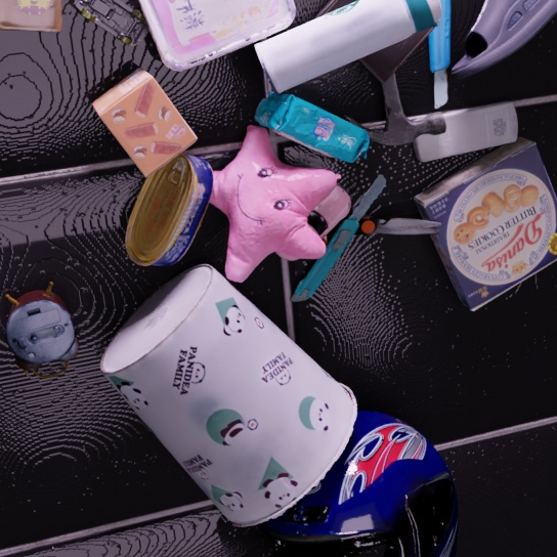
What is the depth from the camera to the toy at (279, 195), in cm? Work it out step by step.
Edge pixels: (248, 126), (247, 278)
Physical size parallel to the image plane ≈ 18.9 cm
Apparent size = √((248 - 247)² + (278 - 126)²) = 152 px
Focal length ≈ 940 px
Depth = focal length · physical size / apparent size = 940 · 18.9 / 152 = 116.9 cm
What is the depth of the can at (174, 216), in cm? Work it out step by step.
Edge pixels: (190, 154), (144, 266)
Physical size parallel to the image plane ≈ 14.9 cm
Apparent size = √((190 - 144)² + (266 - 154)²) = 121 px
Depth = focal length · physical size / apparent size = 940 · 14.9 / 121 = 115.8 cm
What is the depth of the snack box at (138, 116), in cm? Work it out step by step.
Edge pixels: (117, 84), (172, 159)
Physical size parallel to the image plane ≈ 11.0 cm
Apparent size = √((172 - 117)² + (159 - 84)²) = 93 px
Depth = focal length · physical size / apparent size = 940 · 11.0 / 93 = 111.2 cm
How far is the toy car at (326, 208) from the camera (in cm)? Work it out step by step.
Edge pixels: (338, 185), (293, 260)
Physical size parallel to the image plane ≈ 11.3 cm
Apparent size = √((338 - 293)² + (260 - 185)²) = 87 px
Depth = focal length · physical size / apparent size = 940 · 11.3 / 87 = 122.1 cm
